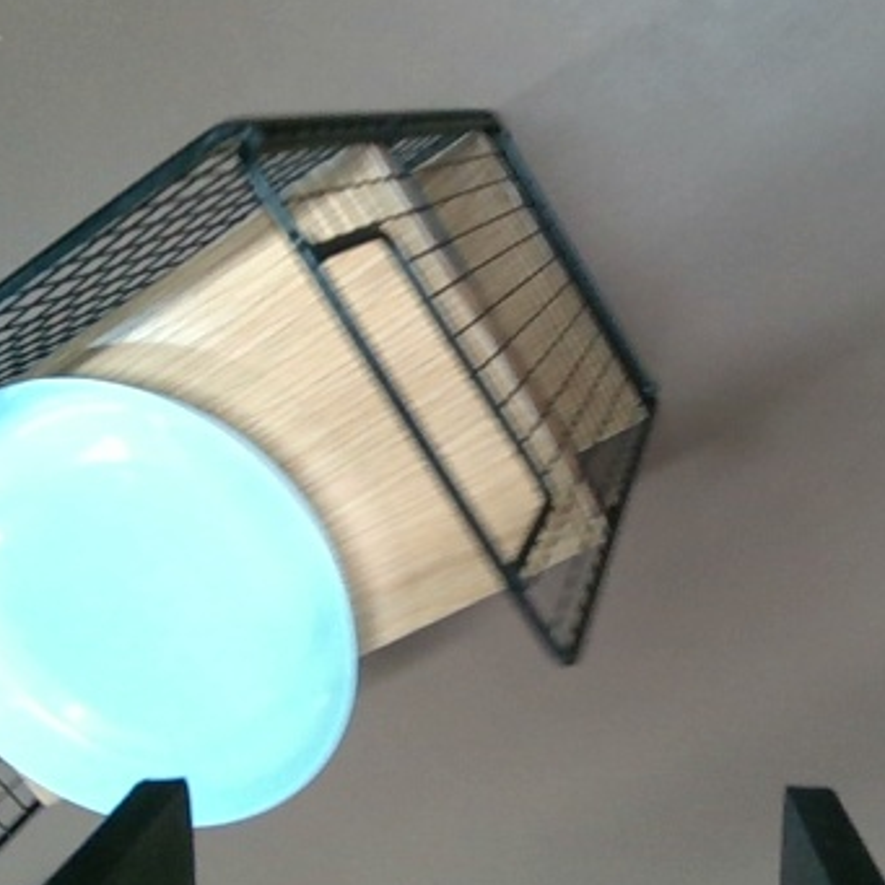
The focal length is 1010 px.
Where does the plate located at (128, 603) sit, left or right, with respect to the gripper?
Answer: left
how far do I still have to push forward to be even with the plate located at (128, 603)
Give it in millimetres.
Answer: 215
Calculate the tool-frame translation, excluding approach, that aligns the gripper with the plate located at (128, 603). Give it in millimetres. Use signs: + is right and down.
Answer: -152, 25
